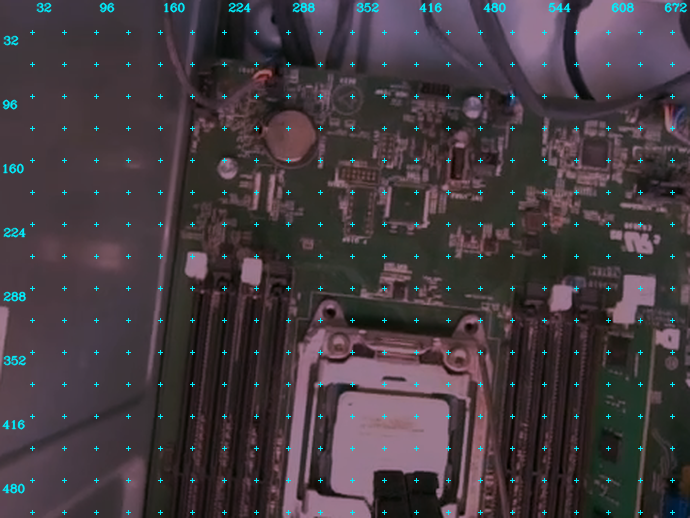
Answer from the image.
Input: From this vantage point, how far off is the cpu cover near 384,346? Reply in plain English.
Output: The cpu cover near 384,346 is at a depth of 8.8 inches.
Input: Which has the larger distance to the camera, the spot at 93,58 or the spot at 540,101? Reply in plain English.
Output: Between the spot at 540,101 and the spot at 93,58, the one that lies farther from the camera is the spot at 540,101.
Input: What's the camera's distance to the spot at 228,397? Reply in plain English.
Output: From where the picture was taken, the spot at 228,397 is about 9.0 inches away.
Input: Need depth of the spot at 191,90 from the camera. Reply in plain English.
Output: The distance between the camera and the spot at 191,90 comes out to 8.3 inches.
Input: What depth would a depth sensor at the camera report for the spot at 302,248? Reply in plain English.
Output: The spot at 302,248 sits 9.2 inches from the camera.
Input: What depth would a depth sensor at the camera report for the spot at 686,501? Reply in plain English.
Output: The scene depth at the spot at 686,501 is 8.4 inches.
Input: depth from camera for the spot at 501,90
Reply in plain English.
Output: The z-distance from the camera to the spot at 501,90 is 9.4 inches.
